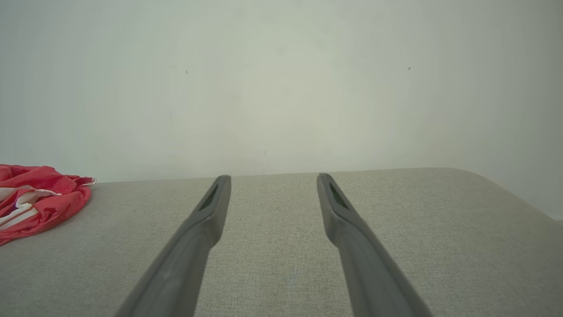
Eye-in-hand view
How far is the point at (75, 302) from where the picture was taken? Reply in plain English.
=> The point at (75, 302) sits 0.231 m from the camera.
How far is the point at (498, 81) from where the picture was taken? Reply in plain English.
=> Along the camera's viewing axis, the point at (498, 81) is 0.508 m out.
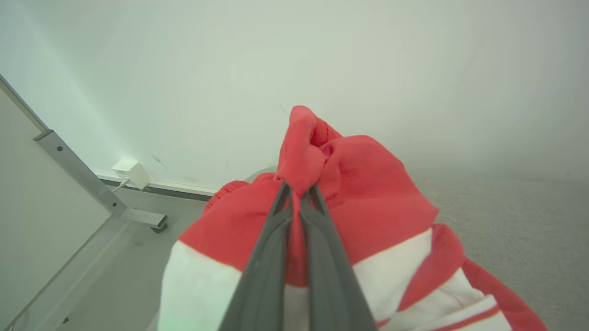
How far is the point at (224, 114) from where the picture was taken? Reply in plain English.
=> The point at (224, 114) sits 0.494 m from the camera.
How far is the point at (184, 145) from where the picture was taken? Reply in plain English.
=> Along the camera's viewing axis, the point at (184, 145) is 0.589 m out.
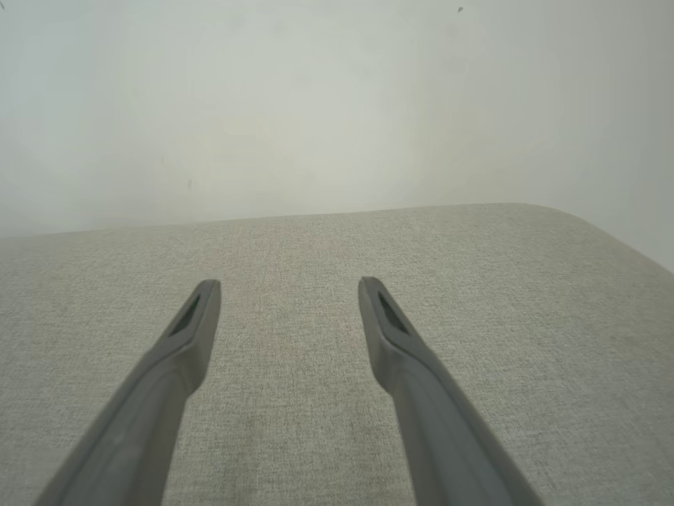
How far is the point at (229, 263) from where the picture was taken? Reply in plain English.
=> The point at (229, 263) sits 0.280 m from the camera.
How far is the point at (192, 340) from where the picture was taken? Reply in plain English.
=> Along the camera's viewing axis, the point at (192, 340) is 0.080 m out.
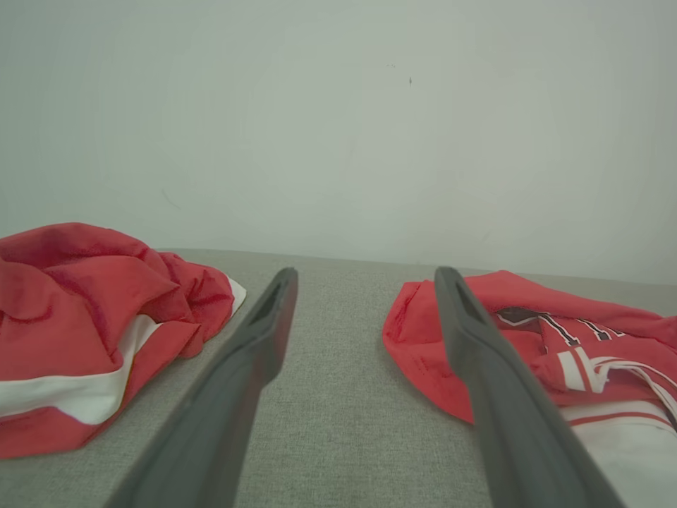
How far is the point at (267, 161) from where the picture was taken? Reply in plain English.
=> The point at (267, 161) sits 0.603 m from the camera.
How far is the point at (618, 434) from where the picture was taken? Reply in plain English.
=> Along the camera's viewing axis, the point at (618, 434) is 0.196 m out.
